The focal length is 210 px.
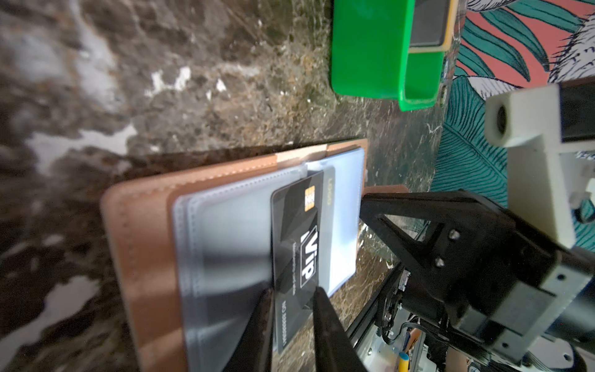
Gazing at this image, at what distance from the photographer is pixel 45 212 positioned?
0.154ft

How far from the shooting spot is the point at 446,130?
55.8 centimetres

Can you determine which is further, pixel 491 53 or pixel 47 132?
pixel 491 53

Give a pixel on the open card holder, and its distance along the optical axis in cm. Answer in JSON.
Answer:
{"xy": [145, 241], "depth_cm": 5.5}

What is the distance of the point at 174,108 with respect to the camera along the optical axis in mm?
63

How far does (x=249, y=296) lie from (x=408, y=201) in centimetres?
13.2

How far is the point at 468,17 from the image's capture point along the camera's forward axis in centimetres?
51.3

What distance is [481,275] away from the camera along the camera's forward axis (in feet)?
0.43

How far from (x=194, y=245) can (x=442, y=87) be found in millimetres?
504

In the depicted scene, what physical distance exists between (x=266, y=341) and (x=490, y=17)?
75.2 cm

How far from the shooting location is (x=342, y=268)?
0.513ft

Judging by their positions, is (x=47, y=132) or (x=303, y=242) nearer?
(x=47, y=132)

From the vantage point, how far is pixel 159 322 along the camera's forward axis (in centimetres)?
6.1

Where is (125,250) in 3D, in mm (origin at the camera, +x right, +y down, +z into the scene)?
(-41, 16, 52)

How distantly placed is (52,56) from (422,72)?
18.9 centimetres

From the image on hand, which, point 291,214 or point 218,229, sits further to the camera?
point 291,214

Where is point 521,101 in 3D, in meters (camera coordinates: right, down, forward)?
(0.130, -0.041, 0.117)

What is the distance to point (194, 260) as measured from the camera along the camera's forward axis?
0.07m

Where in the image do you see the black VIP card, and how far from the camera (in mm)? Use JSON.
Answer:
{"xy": [299, 238], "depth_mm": 105}
